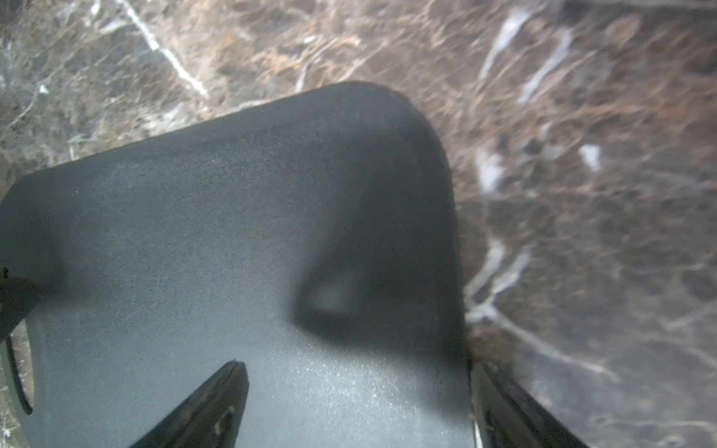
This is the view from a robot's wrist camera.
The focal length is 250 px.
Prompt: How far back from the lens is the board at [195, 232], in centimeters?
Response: It's roughly 11.7 cm from the lens.

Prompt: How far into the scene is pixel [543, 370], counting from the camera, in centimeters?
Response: Pixel [543, 370] sits about 9.0 cm away.

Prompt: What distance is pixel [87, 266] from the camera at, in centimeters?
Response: Maybe 13.5 cm.

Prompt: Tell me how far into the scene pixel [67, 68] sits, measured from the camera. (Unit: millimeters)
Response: I'd say 127 mm.

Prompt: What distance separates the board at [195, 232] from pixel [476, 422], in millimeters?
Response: About 140 mm, straight-line.

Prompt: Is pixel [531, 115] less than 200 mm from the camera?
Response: yes

